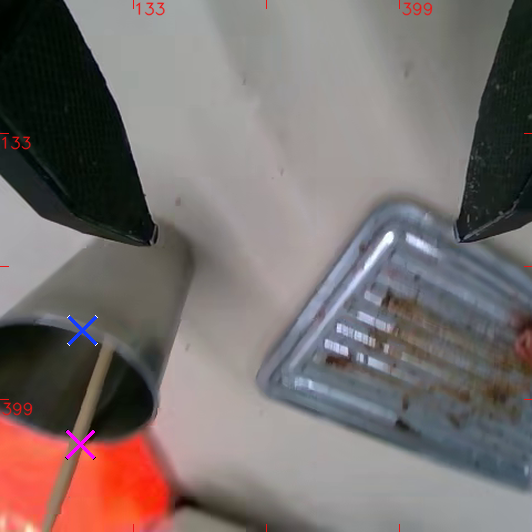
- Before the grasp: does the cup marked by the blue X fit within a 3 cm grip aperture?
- nope
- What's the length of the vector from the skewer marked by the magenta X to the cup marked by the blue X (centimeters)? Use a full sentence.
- The straight-line distance between the skewer marked by the magenta X and the cup marked by the blue X is 4.9 cm.
